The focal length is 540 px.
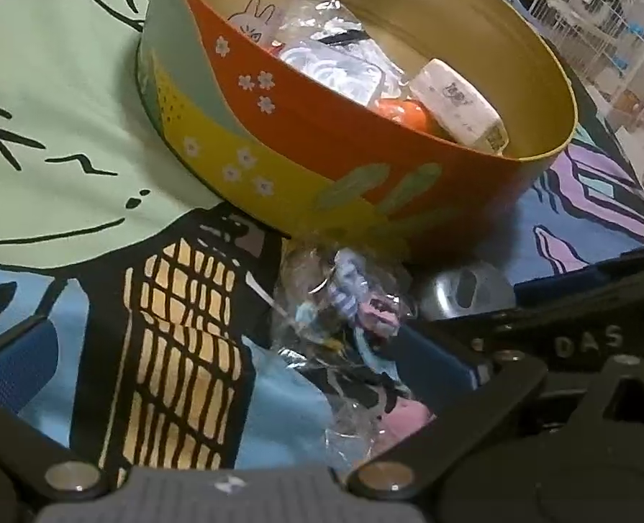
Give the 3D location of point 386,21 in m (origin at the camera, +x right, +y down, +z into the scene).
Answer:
(0.057, -0.191, 0.403)

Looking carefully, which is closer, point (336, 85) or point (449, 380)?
point (449, 380)

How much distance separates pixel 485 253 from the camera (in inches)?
11.86

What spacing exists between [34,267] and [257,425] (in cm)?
10.2

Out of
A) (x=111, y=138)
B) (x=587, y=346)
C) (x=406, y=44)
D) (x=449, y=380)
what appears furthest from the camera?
(x=406, y=44)

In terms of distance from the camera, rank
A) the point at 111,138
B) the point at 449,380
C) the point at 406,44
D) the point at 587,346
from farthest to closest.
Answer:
the point at 406,44
the point at 111,138
the point at 587,346
the point at 449,380

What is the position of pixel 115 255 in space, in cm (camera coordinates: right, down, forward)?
(-8.3, -0.2, 20.8)

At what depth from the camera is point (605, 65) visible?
1625 mm

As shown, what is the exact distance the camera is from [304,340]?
7.94 inches

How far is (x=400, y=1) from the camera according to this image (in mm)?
392

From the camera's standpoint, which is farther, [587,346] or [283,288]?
[283,288]

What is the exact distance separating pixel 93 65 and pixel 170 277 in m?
0.135

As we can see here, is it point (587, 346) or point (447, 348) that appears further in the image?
point (587, 346)

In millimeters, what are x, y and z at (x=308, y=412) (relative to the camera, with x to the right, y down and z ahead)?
(-4, 54, 189)

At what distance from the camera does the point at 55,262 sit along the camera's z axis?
0.630 feet

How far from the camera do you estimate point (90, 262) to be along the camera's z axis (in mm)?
200

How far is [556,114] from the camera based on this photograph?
1.028ft

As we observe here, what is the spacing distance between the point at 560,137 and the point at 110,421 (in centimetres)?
27.6

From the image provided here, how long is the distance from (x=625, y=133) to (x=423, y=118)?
1.560 metres

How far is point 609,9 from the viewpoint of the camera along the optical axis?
1.573 metres

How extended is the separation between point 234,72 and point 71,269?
103 mm

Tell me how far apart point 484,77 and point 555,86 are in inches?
2.95

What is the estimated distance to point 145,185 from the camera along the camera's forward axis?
0.753 ft
